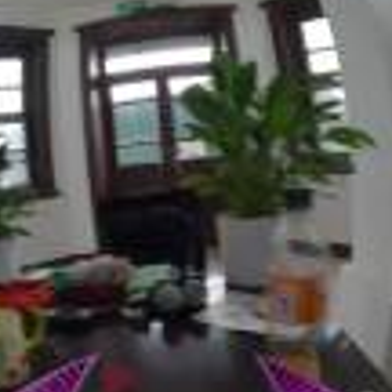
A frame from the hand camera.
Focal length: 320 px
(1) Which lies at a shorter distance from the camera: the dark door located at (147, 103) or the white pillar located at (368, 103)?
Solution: the white pillar
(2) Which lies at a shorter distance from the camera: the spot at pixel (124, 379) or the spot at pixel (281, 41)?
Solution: the spot at pixel (124, 379)
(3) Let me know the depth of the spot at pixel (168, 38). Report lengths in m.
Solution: I'd estimate 3.54 meters.
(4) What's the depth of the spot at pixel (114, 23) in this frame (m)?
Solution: It's roughly 3.10 meters from the lens.
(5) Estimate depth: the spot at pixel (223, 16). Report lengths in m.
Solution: 3.17 meters or so.
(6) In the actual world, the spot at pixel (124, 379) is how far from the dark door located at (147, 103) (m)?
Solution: 3.54 meters or so.
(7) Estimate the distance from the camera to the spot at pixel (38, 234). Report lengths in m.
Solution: Somewhere near 3.16 meters.
